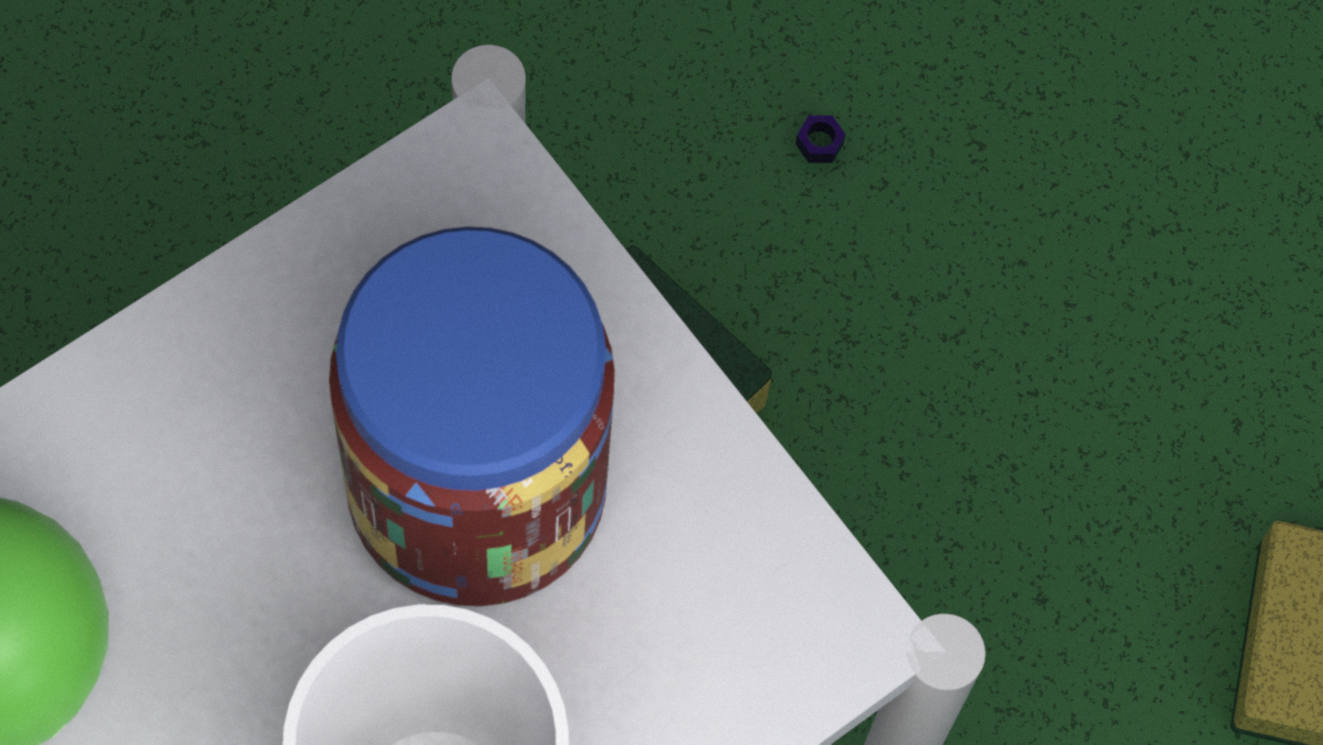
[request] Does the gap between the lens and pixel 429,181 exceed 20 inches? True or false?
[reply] True
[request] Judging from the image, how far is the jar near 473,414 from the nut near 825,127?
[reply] ~25.8 inches
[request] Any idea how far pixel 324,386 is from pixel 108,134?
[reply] Best guess: 21.4 inches.
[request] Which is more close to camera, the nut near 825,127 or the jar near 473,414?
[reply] The closer one is the jar.
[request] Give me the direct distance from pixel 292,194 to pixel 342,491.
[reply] Around 20.9 inches.
